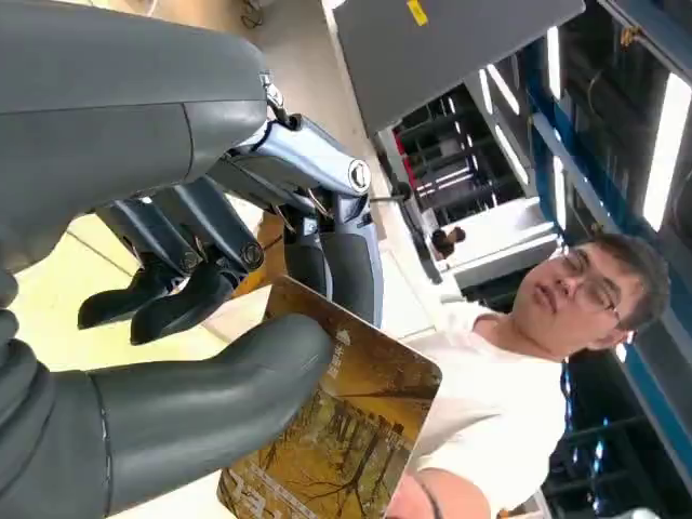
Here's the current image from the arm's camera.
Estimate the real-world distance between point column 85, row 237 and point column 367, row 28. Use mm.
The actual distance between point column 85, row 237 and point column 367, row 28 is close to 514 millimeters.

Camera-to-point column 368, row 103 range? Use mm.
Point column 368, row 103 sits 607 millimeters from the camera.

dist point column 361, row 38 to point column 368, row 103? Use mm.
The vector from point column 361, row 38 to point column 368, row 103 has a length of 156 millimeters.

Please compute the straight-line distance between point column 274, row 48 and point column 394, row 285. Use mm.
The segment joining point column 274, row 48 and point column 394, row 285 has a length of 1037 millimeters.

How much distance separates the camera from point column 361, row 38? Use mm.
Seen from the camera, point column 361, row 38 lies at a depth of 698 millimeters.

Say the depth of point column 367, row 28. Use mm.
The z-distance from the camera to point column 367, row 28 is 702 millimeters.

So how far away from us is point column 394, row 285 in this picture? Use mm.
The depth of point column 394, row 285 is 540 millimeters.

